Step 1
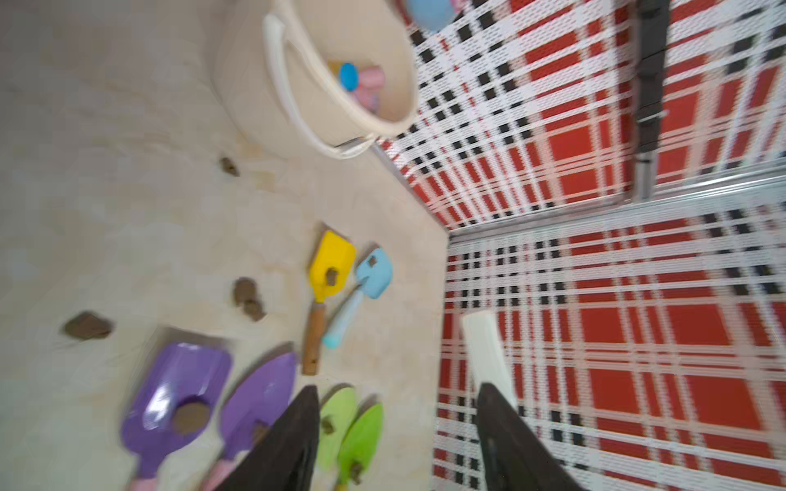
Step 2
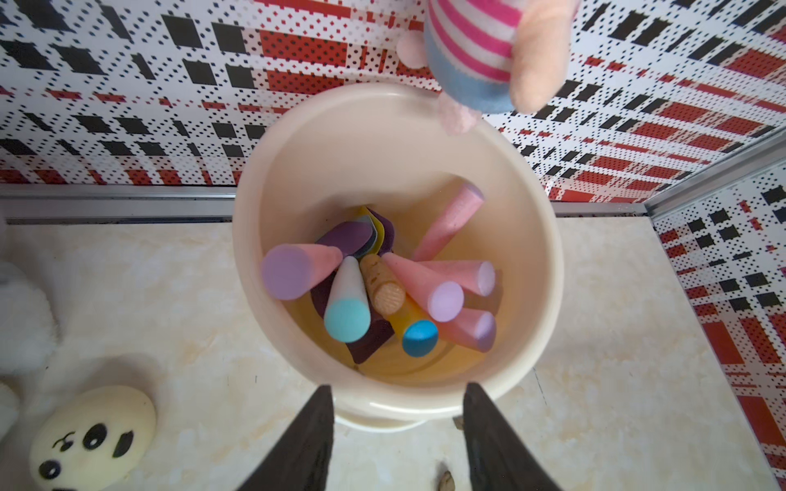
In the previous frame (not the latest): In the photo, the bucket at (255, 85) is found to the left of the gripper.
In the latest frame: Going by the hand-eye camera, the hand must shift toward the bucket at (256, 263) up.
